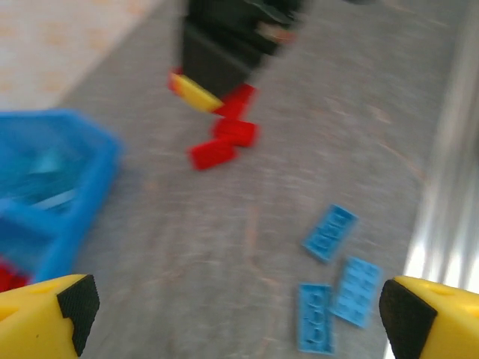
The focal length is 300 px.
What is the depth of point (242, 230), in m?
0.380
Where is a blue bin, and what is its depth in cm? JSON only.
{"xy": [60, 160], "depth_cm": 48.8}
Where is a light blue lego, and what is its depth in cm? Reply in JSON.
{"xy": [360, 283], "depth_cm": 30.1}
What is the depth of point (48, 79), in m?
0.607
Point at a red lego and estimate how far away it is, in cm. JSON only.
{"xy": [215, 152], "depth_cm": 42.8}
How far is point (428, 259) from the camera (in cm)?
31.8
